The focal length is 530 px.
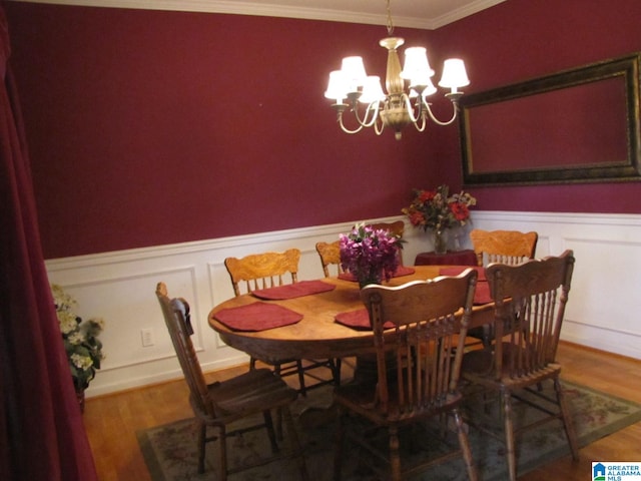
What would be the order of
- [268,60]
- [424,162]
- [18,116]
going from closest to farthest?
[18,116] → [268,60] → [424,162]

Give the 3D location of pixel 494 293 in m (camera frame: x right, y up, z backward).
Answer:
(0.67, -0.20, -2.05)

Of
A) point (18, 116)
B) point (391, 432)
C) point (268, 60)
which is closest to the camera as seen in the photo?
point (391, 432)

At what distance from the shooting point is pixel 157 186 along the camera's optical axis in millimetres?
3660

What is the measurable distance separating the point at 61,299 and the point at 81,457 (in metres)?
1.94

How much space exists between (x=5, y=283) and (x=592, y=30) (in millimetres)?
3631

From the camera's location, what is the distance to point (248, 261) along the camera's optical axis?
10.3 feet

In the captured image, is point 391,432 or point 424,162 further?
point 424,162

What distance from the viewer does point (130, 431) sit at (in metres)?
3.02

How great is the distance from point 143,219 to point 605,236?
3.11 meters

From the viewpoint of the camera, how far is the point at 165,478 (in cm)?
248

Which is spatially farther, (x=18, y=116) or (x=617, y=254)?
(x=617, y=254)

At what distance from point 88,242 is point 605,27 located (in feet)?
11.8

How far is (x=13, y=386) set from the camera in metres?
1.23

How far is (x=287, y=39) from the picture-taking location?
4.04 metres

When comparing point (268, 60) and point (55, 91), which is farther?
point (268, 60)

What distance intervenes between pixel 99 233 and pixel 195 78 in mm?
1260

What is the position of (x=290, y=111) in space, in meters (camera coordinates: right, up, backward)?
(-0.23, 0.99, -4.09)

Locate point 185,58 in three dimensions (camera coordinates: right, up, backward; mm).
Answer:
(-936, 1263, -3689)

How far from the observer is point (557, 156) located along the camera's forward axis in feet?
12.4

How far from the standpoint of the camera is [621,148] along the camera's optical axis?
11.0ft

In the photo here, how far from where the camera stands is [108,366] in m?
3.59

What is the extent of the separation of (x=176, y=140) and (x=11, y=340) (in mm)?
2659
